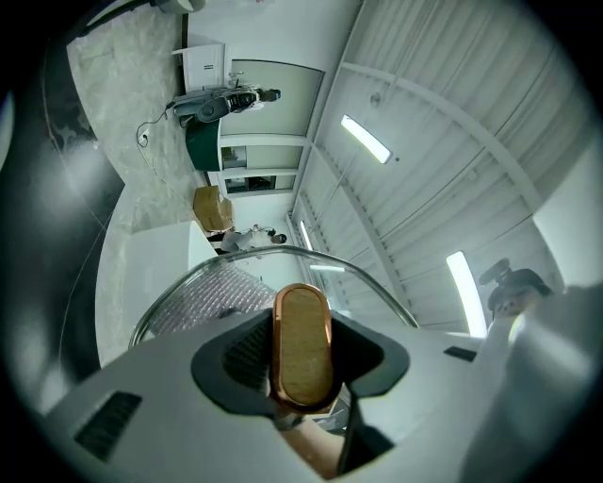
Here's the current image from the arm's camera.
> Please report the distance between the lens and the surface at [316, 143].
Around 3.09 m
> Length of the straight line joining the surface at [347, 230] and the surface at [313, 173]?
Around 2.02 m
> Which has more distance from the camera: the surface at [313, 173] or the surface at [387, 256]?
The surface at [313, 173]
